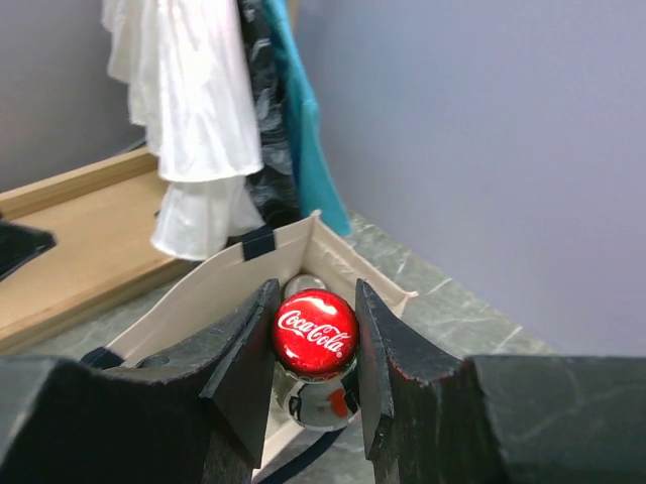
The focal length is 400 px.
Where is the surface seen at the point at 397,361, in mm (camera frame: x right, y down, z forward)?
(12, 23, 74)

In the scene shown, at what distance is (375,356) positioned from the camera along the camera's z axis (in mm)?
83

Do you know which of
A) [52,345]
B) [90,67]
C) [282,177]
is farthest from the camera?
[90,67]

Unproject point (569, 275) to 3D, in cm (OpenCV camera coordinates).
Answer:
(36.2, 5.4, 59.6)

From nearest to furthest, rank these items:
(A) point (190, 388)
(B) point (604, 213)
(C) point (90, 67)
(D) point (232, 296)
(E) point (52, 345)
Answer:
1. (A) point (190, 388)
2. (D) point (232, 296)
3. (B) point (604, 213)
4. (E) point (52, 345)
5. (C) point (90, 67)

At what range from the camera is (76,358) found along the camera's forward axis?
55.3cm

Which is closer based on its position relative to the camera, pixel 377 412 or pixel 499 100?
pixel 377 412

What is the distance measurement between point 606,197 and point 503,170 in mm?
129

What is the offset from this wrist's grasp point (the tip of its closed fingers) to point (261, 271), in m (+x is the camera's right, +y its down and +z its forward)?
(-0.075, 0.018, 0.312)

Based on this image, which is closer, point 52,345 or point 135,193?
point 52,345

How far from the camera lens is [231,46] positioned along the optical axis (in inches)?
12.01

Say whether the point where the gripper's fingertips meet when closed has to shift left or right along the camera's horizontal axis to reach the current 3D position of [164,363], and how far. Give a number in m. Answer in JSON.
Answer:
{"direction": "left", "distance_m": 0.025}

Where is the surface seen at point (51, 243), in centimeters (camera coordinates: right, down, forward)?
(-22.7, 0.3, 31.9)

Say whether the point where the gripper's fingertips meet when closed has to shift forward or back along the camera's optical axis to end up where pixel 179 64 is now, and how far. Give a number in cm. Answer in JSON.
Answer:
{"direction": "forward", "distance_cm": 16.8}

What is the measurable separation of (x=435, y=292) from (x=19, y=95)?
28.78 inches

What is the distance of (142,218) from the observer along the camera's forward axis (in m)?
0.684

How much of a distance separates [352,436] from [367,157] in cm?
44.2

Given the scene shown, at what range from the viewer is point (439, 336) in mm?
677

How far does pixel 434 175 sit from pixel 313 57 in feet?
0.878

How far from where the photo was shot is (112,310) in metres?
0.598

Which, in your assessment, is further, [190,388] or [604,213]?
[604,213]

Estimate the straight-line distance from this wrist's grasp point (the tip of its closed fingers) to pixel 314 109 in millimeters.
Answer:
262

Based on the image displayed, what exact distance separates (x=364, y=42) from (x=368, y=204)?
289 millimetres

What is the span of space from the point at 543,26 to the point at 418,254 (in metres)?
0.426

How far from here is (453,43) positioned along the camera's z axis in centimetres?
49.2

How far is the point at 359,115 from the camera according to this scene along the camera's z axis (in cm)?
64.0

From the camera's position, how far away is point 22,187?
62.3 centimetres
